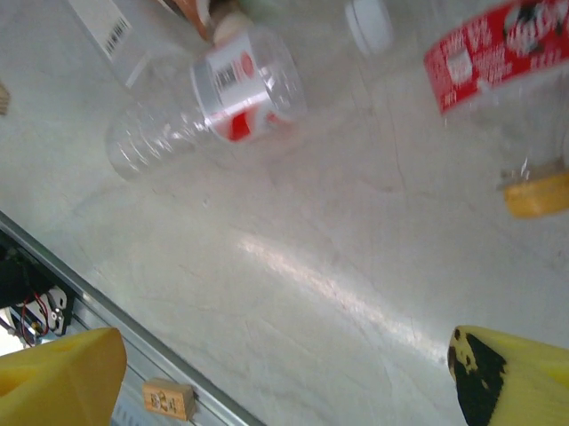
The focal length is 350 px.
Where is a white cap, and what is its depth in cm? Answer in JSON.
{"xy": [366, 15], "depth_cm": 18.5}
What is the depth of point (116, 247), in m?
0.381
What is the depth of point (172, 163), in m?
0.327
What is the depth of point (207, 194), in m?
0.311
